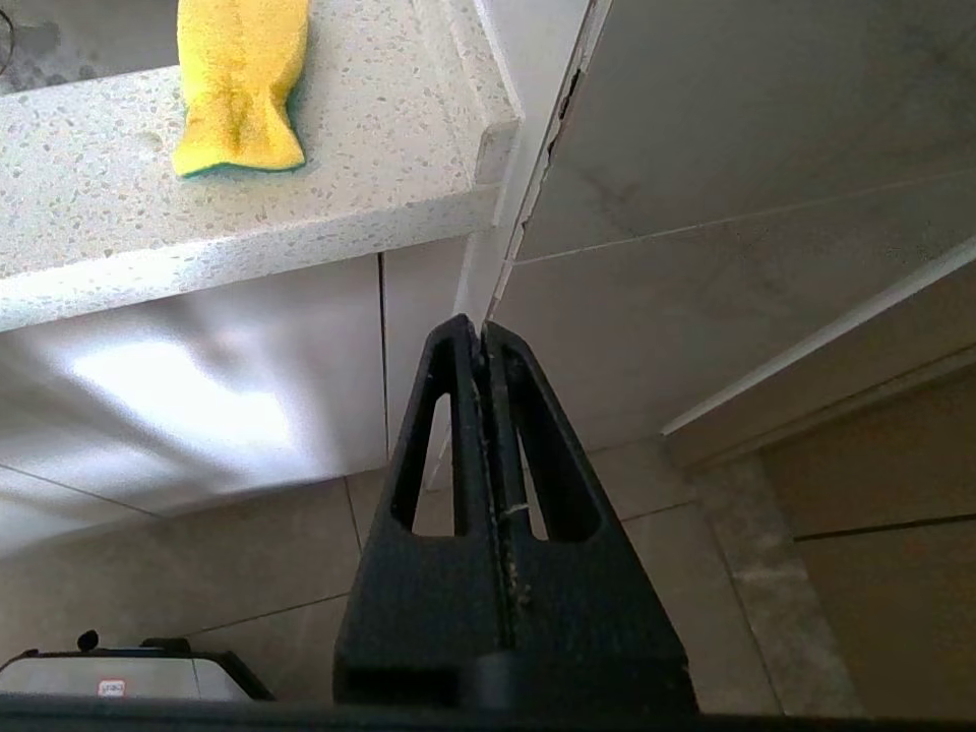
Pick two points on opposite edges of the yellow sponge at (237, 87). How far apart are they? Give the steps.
Real size ≈ 5.0 cm
Endpoints: (182, 86), (291, 88)
Apparent size = √((291 - 182)² + (88 - 86)²) = 109 px
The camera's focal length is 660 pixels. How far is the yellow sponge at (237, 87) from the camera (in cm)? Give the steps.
Distance from the camera = focal length × real size / apparent size = 660 × 5.0 / 109 = 30.3 cm
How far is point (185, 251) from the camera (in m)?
0.301
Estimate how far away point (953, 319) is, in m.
0.612
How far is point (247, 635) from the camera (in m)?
1.096
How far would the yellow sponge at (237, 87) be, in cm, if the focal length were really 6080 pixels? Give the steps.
Distance from the camera = focal length × real size / apparent size = 6080 × 5.0 / 109 = 278.9 cm
